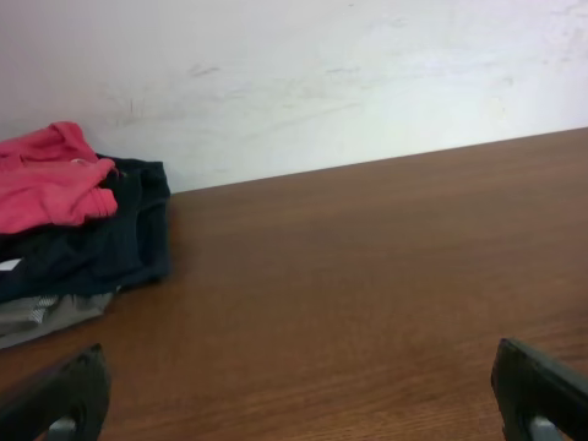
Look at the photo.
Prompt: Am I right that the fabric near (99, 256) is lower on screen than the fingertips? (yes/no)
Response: No.

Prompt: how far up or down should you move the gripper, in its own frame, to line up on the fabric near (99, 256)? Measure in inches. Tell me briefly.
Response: Go 5 in down.

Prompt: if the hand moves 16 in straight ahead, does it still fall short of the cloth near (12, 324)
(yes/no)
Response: No.

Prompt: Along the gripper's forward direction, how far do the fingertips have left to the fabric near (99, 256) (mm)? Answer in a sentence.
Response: Along the tool axis, the fabric near (99, 256) sits beyond the tool tip by 249 mm.

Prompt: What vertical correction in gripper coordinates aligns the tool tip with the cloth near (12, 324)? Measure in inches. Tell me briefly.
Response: Go 6 in down.

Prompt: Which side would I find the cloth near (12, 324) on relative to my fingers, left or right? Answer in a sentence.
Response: Relative to the end effector, the cloth near (12, 324) falls on the left.

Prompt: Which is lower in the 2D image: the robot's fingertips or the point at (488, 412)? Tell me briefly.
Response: The point at (488, 412) is lower in the 2D image.

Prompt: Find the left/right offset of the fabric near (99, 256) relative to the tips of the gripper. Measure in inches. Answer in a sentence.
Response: The side offset from the fingertips to the fabric near (99, 256) works out to 8 in to the left.

